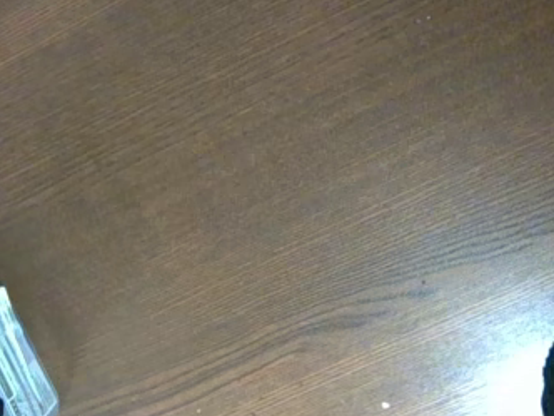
### Estimate the distance between the camera and pixel <439, 388>. I need it in centimetres.
About 39.0 centimetres from the camera.

### Measure how far pixel <39, 321> and pixel <439, 388> are from each other. I need it in centimetres.
I'd say 28.8 centimetres.

### Quick one: depth of pixel <296, 355>? I need it in centimetres.
Approximately 38.7 centimetres.

### How far from the camera would you say pixel <24, 294> is? I need it in centimetres.
Pixel <24, 294> sits about 38.2 centimetres away.

